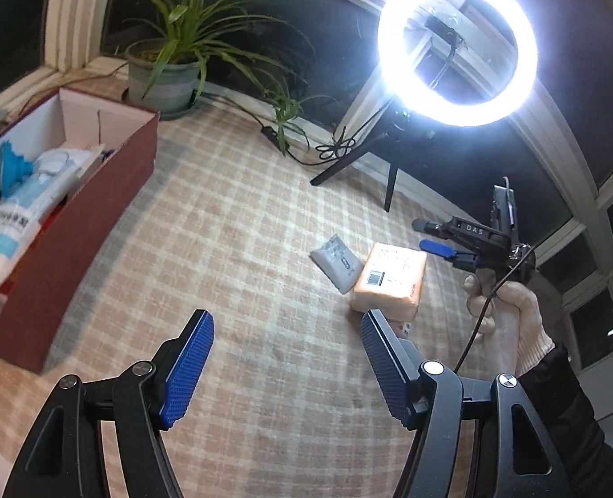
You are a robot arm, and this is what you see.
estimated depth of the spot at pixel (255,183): 0.413 m.
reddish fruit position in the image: Can't see any reddish fruit.
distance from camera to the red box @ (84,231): 0.199 m.
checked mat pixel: (227,236)
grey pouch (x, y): (336,257)
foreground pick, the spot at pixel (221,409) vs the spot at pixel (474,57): The spot at pixel (221,409).
